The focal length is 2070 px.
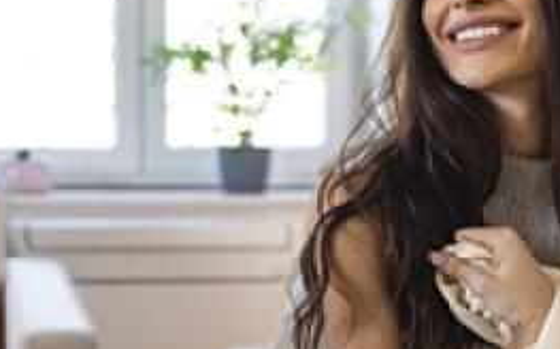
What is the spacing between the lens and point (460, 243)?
1.73 m

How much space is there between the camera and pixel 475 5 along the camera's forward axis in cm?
183

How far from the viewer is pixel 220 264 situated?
17.1 feet

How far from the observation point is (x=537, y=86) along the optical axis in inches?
73.9

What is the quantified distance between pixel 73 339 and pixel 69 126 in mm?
2104

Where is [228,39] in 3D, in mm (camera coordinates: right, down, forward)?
(-136, -360, 5533)

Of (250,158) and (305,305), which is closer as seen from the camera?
(305,305)

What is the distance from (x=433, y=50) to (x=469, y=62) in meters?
0.07

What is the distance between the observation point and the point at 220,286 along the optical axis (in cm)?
523

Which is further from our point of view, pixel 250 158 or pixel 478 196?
pixel 250 158

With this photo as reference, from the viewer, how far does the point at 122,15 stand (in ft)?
18.2

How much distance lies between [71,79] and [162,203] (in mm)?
498

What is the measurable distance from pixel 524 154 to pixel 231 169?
11.5 ft

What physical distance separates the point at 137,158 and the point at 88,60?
0.30 m

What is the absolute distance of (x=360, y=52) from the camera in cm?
573

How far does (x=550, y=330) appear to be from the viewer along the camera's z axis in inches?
56.7

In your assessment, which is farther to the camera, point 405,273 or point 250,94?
point 250,94

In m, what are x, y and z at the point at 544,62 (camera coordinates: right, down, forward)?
(0.23, -0.10, 1.85)

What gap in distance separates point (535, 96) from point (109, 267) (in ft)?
11.1

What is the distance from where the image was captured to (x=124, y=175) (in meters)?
5.60

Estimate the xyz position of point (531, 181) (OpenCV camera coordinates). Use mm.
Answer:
(230, 7, 1908)
